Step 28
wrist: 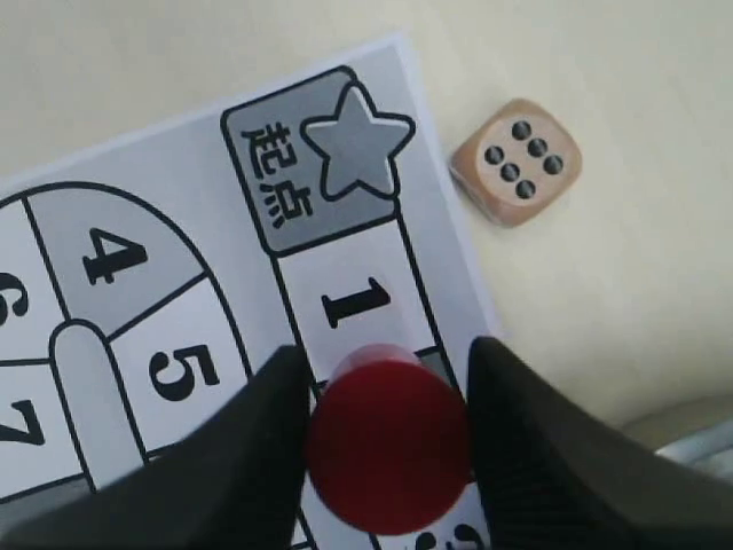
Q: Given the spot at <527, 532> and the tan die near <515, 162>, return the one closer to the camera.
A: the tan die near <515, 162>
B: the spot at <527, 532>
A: B
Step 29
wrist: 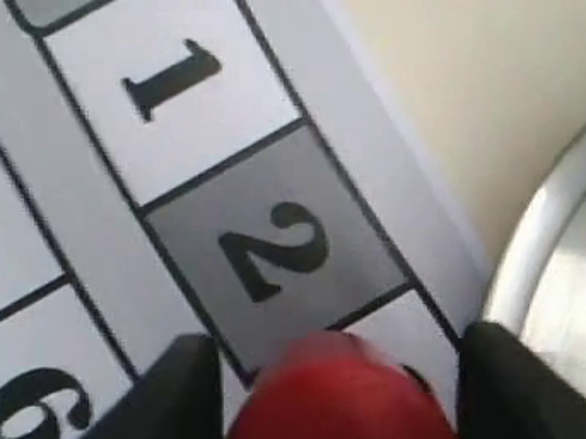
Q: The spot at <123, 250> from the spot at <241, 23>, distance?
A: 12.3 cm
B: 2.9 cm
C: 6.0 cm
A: C
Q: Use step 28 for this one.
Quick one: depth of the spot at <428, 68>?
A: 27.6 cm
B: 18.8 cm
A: B
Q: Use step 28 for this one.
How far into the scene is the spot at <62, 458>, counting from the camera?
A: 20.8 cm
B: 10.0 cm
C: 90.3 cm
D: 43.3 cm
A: A
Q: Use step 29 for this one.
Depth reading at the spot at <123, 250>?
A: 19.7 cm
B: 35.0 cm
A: A
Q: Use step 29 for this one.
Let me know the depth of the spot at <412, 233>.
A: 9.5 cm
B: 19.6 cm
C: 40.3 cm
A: B
